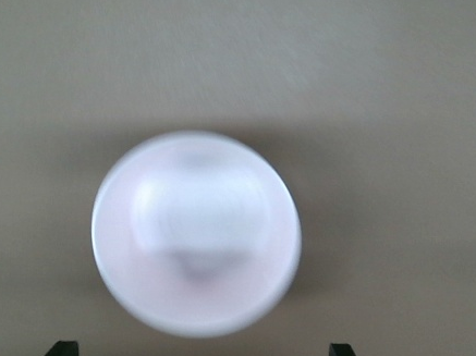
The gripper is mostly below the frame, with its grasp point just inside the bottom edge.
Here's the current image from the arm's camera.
TCP approach distance the pink bowl @ (196, 233):
119 millimetres.
TCP centering move for the pink bowl @ (196, 233):
13 millimetres left, 24 millimetres up.
